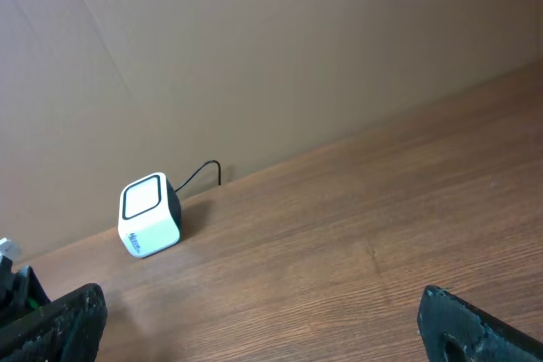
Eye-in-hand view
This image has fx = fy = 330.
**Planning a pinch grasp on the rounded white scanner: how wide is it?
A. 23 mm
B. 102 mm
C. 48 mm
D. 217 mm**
B.

